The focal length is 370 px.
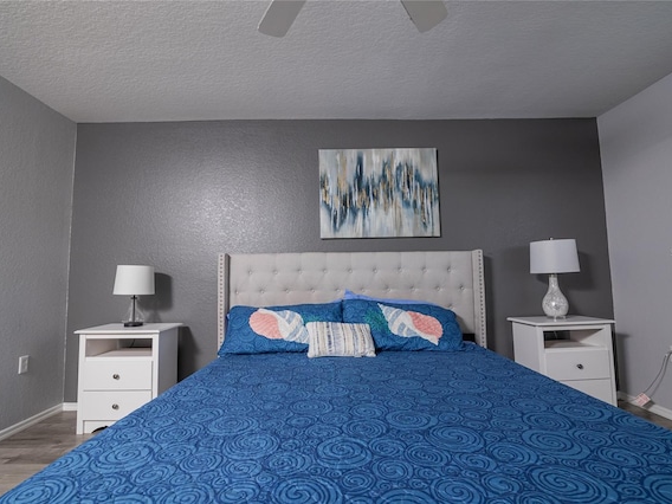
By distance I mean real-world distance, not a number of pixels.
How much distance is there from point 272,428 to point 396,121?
2651 millimetres

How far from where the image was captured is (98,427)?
238 centimetres

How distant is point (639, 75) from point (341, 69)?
200 centimetres

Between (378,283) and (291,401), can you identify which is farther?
(378,283)

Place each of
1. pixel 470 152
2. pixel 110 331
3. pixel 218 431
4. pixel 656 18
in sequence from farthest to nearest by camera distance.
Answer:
pixel 470 152
pixel 110 331
pixel 656 18
pixel 218 431

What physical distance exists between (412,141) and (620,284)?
2.00m

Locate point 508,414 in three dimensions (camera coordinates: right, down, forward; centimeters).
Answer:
(54, 51, 115)

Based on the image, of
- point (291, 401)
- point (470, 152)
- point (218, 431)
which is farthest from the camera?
point (470, 152)

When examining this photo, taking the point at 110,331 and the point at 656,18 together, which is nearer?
the point at 656,18

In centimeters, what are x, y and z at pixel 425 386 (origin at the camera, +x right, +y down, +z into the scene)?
(36, 54, 148)

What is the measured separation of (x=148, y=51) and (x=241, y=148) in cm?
99

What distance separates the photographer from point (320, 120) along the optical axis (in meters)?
3.02

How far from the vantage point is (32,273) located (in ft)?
8.36

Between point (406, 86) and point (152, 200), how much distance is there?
2.14 metres

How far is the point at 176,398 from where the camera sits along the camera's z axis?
4.46ft

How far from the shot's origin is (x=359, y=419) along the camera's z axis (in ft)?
3.69

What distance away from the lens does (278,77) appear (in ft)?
7.89

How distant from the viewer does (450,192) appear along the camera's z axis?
3.00 metres

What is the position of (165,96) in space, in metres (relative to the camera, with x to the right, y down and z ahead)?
(-1.22, -1.11, 2.61)

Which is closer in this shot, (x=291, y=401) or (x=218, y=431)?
(x=218, y=431)

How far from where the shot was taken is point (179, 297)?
289 cm

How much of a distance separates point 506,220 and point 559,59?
1181 millimetres

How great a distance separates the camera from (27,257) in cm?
251
